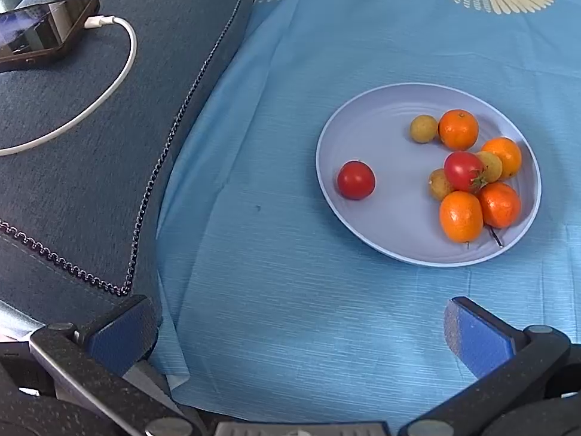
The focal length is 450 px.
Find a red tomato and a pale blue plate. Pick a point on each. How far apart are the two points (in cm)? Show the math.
Red tomato: at (356, 180), depth ≈ 34.8 cm
Pale blue plate: at (396, 220), depth ≈ 34.8 cm
Offset in the image plane ≈ 4.6 cm
Depth offset = 34.8 − 34.8 = 0.0 cm
Distance = √(offset in the image plane² + depth offset²) = √(4.6² + 0.0²) = 4.6 cm
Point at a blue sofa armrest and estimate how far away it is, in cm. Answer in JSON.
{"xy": [44, 234], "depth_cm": 23.0}
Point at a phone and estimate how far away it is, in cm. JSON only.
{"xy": [27, 37], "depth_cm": 26.8}
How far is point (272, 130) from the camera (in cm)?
41.7
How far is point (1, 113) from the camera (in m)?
0.242
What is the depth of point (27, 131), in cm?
24.2
